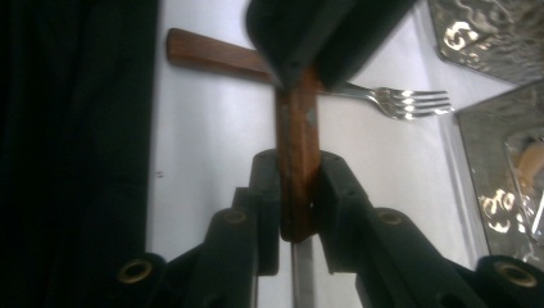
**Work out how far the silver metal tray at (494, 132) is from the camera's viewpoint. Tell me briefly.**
21.7 cm from the camera.

